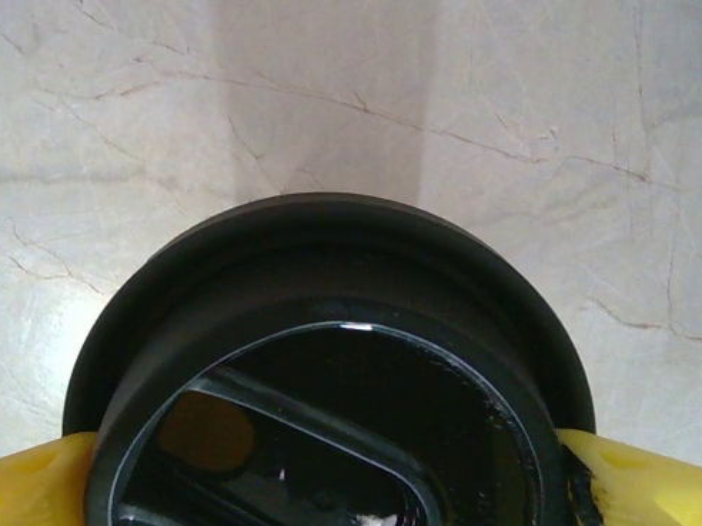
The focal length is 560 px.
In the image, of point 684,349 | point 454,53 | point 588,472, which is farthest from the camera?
point 684,349

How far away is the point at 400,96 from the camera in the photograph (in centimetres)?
18.4

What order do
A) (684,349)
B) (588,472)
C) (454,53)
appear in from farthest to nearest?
(684,349), (454,53), (588,472)

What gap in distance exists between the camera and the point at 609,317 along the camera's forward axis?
20.7 centimetres

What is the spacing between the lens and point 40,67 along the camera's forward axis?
0.176m

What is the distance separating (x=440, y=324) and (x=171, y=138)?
0.139 m

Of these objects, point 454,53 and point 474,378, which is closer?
point 474,378

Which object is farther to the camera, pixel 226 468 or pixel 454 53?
pixel 454 53

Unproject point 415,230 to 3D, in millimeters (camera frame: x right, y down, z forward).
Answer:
(10, -5, 89)

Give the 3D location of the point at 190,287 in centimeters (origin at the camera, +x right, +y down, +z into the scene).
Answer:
(-2.6, 0.4, 8.8)

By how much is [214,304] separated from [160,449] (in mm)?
26

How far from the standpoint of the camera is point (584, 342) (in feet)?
0.688

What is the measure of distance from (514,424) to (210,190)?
0.452 ft

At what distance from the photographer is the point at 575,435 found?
0.289ft

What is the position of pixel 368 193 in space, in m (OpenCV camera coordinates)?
(0.006, -0.024, 0.192)

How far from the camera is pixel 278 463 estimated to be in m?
0.089

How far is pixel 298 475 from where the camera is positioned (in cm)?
9.0

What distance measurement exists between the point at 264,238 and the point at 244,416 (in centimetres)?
2.8

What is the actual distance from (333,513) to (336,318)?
0.124ft

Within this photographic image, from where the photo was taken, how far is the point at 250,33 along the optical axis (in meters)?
0.177

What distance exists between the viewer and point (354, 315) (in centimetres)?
7.5

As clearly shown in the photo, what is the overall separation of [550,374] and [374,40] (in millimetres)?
124

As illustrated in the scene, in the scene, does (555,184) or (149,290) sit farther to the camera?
(555,184)
